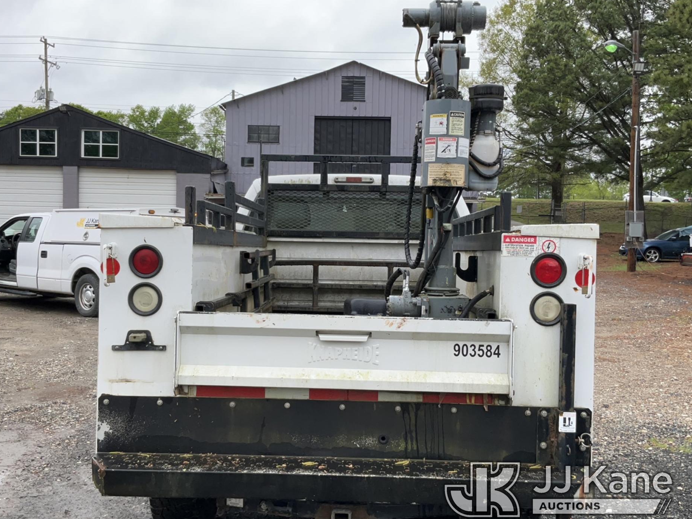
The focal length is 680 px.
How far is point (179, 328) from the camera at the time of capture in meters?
3.08

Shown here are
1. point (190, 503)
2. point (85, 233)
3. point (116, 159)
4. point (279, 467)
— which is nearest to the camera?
point (279, 467)

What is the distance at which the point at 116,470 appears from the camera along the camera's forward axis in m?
2.91

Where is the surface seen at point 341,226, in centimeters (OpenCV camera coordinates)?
(-4, -28, 589)

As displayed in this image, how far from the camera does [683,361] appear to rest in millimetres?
9206

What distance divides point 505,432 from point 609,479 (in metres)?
2.07

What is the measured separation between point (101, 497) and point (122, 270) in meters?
1.94

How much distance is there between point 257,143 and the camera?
3069 cm

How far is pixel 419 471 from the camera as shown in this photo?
293 centimetres

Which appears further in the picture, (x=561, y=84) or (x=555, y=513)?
(x=561, y=84)

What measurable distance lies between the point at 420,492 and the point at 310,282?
3030 mm

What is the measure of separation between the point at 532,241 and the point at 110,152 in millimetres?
27761

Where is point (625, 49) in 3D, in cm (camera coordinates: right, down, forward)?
(905, -681, 2215)

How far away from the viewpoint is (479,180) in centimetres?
369

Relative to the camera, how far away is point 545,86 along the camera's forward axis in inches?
1232

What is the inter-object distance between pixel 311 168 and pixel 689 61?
1496 cm

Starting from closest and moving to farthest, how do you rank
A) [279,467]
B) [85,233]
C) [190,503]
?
[279,467] < [190,503] < [85,233]

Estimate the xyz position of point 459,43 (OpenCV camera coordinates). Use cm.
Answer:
(67, -127, 401)

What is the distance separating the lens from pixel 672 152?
2916 centimetres

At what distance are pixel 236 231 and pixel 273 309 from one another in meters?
1.34

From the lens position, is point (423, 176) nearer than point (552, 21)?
Yes

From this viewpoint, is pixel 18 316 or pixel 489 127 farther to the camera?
pixel 18 316

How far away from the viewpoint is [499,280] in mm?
3157
